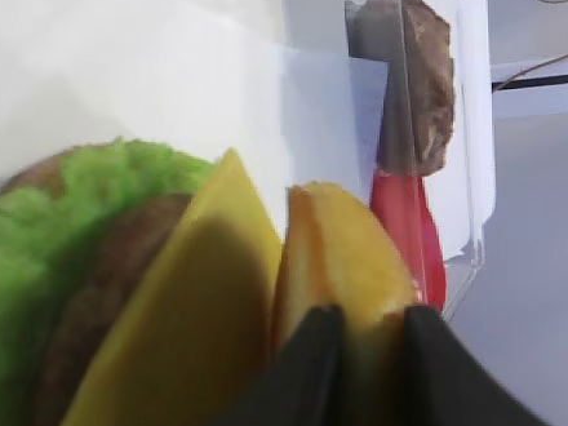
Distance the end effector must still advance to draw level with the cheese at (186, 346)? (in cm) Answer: The forward distance from the fingertips along the approach axis to the cheese at (186, 346) is 1.8 cm.
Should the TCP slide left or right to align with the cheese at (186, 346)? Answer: The cheese at (186, 346) lies to the gripper's left.
